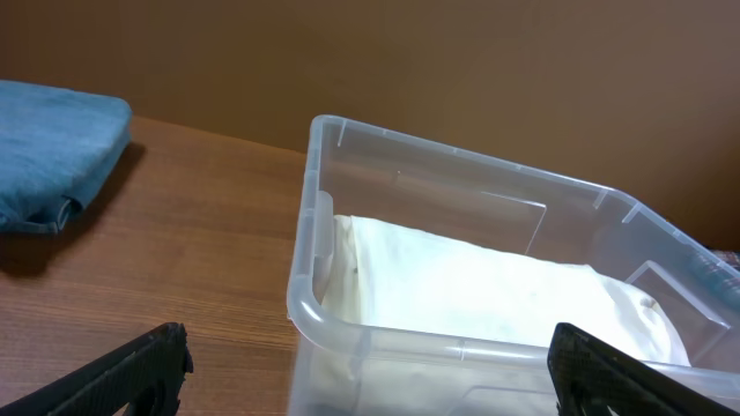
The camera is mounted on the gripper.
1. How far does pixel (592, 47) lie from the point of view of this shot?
The depth is 551 millimeters.
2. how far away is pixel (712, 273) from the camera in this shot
I'd estimate 342 millimeters.
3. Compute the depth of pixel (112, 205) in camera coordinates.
Estimated at 375 millimeters.
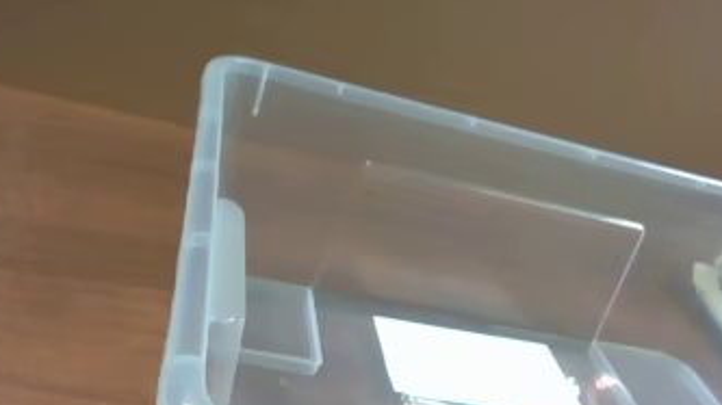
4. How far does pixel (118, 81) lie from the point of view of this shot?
The depth is 572 millimeters.
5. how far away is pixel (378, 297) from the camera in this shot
I'd estimate 446 millimeters.
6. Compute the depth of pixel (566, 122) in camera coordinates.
Estimated at 651 millimeters.
